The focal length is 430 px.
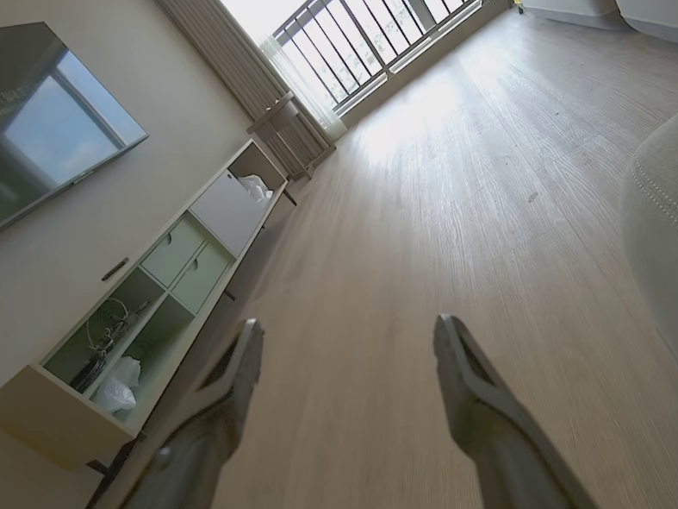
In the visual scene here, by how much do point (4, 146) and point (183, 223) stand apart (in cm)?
71.8

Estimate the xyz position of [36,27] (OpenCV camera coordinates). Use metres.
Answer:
(-1.450, -1.090, 2.036)

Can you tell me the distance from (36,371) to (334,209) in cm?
140.4

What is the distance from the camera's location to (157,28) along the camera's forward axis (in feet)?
9.711

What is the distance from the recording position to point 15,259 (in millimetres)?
1553

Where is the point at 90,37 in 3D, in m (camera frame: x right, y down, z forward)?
(-1.393, -1.217, 2.398)

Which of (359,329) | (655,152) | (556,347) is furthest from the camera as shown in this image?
(359,329)

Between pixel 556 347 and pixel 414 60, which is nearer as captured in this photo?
pixel 556 347

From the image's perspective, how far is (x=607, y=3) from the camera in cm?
133.4

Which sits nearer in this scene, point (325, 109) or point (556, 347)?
point (556, 347)

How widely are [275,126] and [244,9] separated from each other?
903mm

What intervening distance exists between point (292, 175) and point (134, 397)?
224.1 cm

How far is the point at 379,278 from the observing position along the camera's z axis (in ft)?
4.324

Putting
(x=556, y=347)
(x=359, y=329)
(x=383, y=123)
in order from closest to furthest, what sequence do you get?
(x=556, y=347) → (x=359, y=329) → (x=383, y=123)

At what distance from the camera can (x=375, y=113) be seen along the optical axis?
332.7cm

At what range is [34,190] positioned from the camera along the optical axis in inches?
65.37

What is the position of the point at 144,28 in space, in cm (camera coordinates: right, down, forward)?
(-129.2, -150.2, 284.4)

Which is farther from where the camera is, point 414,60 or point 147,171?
point 414,60

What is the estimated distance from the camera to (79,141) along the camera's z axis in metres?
1.935

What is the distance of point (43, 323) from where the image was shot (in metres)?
1.528

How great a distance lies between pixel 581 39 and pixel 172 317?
1.911m

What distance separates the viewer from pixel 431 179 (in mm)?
1612

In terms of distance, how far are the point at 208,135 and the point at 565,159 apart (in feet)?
7.640
